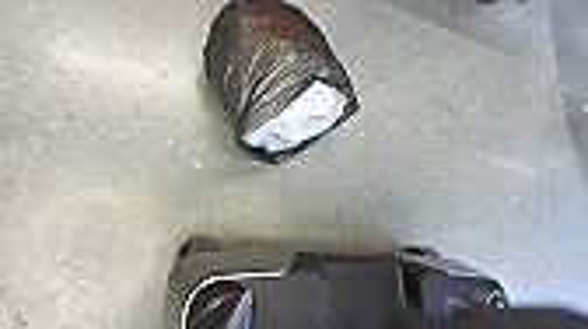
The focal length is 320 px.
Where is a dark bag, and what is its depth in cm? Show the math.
Position in the image: (260, 68)
Edges: (226, 101), (324, 39)
Size in the image = √((324 - 226)² + (101 - 39)²) = 116 px
True size ≈ 23.2 cm
Depth = focal length · true size / size in the image = 320 · 23.2 / 116 = 64.0 cm
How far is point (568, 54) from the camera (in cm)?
139.5
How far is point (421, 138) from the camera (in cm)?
101.8
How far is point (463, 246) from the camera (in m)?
1.045
